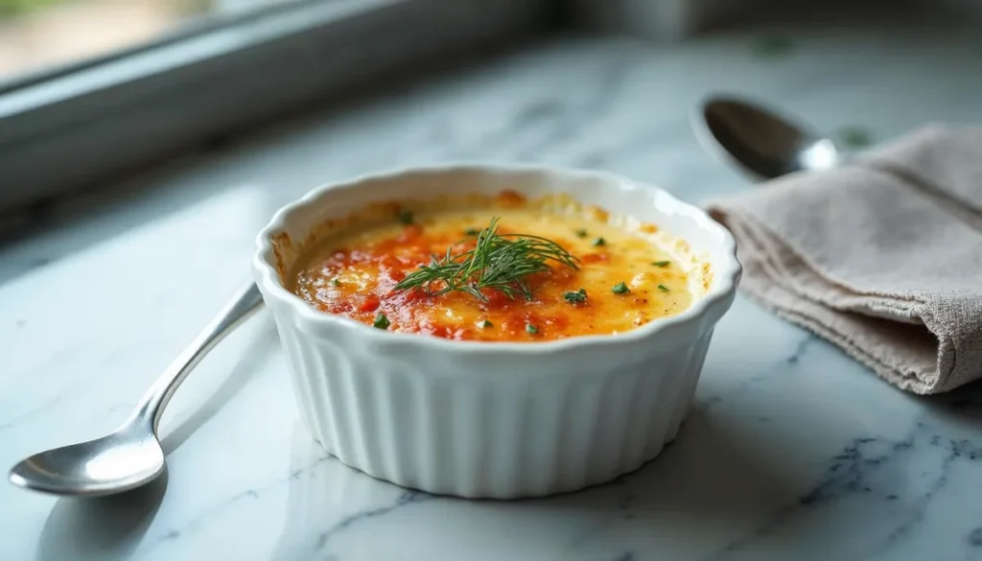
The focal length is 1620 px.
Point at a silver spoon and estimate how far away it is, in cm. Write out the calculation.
Location: (133, 434)
Endpoints: (55, 493), (261, 301)
Size in the image = sqrt((261 - 55)^2 + (493 - 301)^2) = 282 px
Real size: about 6.2 cm
Depth = focal length * real size / size in the image = 1620 * 6.2 / 282 = 35.6 cm
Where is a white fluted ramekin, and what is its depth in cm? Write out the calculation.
Location: (493, 383)
Endpoints: (289, 355), (701, 359)
Size in the image = sqrt((701 - 289)^2 + (359 - 355)^2) = 412 px
Real size: about 9.1 cm
Depth = focal length * real size / size in the image = 1620 * 9.1 / 412 = 35.8 cm
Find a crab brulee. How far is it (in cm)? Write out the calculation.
Location: (496, 271)
Endpoints: (295, 268), (685, 271)
Size in the image = sqrt((685 - 295)^2 + (271 - 268)^2) = 390 px
Real size: about 9.5 cm
Depth = focal length * real size / size in the image = 1620 * 9.5 / 390 = 39.5 cm
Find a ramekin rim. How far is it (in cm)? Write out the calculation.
Location: (477, 347)
Endpoints: (252, 261), (739, 272)
Size in the image = sqrt((739 - 252)^2 + (272 - 261)^2) = 487 px
Real size: about 10.9 cm
Depth = focal length * real size / size in the image = 1620 * 10.9 / 487 = 36.3 cm
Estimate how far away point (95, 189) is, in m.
0.507
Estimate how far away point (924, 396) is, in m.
0.401
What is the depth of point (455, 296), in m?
0.381
